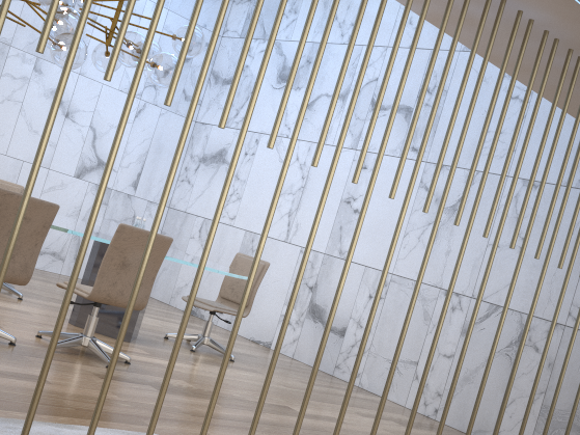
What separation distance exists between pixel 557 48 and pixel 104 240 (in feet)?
11.3

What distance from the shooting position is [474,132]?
965 cm

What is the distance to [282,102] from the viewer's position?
322 centimetres

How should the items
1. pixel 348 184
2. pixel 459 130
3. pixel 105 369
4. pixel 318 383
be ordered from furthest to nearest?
1. pixel 348 184
2. pixel 459 130
3. pixel 318 383
4. pixel 105 369

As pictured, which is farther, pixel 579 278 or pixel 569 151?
pixel 579 278

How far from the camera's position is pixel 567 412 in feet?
27.3

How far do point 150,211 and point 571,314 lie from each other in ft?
19.8

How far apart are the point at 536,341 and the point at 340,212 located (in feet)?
9.26

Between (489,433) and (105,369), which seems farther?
(489,433)

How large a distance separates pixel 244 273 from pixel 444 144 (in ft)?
15.7

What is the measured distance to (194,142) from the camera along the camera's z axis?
12670 millimetres

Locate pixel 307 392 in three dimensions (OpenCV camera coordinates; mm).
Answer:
(66, 679, 3596)

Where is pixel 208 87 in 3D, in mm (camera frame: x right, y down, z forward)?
(-1144, -1809, 12752)

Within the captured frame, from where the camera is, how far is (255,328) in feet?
36.3

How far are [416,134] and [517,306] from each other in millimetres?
2280

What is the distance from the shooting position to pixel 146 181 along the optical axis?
40.6ft

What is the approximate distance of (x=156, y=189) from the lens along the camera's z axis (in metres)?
12.5

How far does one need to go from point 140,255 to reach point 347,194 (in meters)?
4.52

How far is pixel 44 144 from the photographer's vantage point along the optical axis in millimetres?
2589

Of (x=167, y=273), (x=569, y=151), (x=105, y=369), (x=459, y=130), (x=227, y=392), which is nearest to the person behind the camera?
(x=569, y=151)

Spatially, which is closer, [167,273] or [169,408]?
[169,408]

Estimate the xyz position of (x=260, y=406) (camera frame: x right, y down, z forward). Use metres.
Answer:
(-0.11, 0.70, 3.42)

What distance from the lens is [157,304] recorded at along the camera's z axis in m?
11.8
